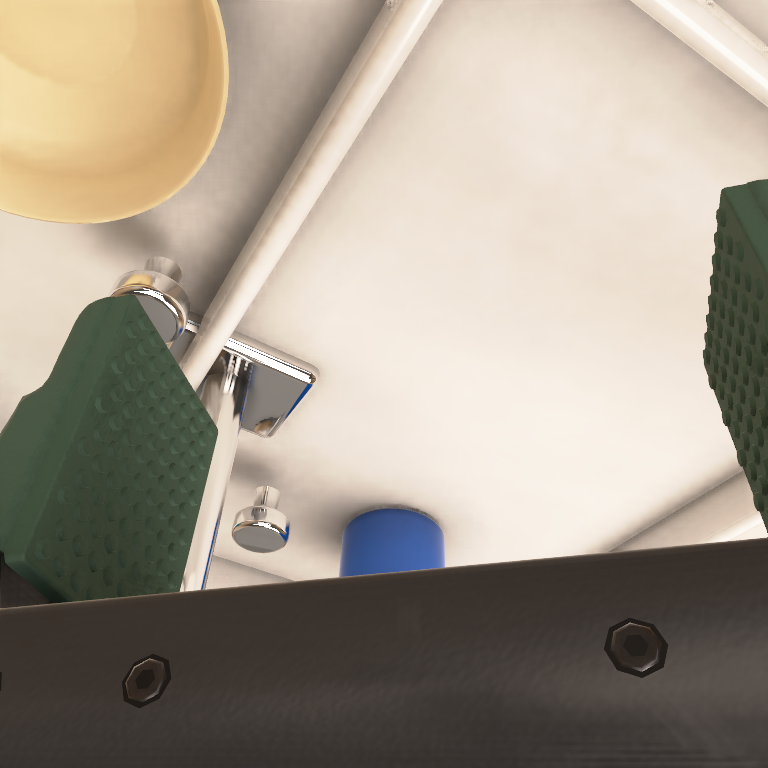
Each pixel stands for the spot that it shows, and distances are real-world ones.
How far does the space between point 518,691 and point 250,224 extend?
1.057ft

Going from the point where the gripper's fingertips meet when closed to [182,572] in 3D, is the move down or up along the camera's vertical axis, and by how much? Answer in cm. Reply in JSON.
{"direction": "down", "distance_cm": 4.3}

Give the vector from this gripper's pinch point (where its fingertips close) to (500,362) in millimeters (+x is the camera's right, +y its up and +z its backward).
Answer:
(58, 2, -286)

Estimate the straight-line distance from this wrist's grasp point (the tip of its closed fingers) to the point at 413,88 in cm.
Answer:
20.6

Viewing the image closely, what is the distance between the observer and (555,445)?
46.8 cm

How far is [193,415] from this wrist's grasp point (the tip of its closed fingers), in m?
0.049

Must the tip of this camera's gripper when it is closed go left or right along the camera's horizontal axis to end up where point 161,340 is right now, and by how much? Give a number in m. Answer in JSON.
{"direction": "left", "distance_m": 0.048}

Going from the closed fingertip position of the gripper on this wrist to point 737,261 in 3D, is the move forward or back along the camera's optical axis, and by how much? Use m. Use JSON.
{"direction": "back", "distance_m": 0.025}

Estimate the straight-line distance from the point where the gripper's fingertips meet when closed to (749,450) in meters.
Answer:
0.055

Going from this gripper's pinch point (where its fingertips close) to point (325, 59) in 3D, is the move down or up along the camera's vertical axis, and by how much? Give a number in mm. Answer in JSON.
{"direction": "up", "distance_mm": 121}

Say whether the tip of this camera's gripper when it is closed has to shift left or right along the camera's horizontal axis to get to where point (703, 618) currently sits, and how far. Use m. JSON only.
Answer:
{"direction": "right", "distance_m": 0.018}

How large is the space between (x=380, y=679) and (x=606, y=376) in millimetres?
383

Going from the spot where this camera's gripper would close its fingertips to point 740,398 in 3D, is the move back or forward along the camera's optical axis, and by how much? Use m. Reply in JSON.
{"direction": "back", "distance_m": 0.020}

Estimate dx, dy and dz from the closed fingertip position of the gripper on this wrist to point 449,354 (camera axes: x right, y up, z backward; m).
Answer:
(0.029, 0.007, -0.283)

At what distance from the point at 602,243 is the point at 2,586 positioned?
0.320 metres

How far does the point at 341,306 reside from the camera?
391mm

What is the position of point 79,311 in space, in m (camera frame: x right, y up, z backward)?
(-0.166, 0.039, -0.400)

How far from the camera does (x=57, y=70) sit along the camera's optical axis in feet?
0.973

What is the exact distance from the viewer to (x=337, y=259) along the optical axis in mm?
368

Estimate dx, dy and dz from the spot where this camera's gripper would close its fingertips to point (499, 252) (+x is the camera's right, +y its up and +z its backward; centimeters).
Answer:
(4.9, 5.5, -23.1)
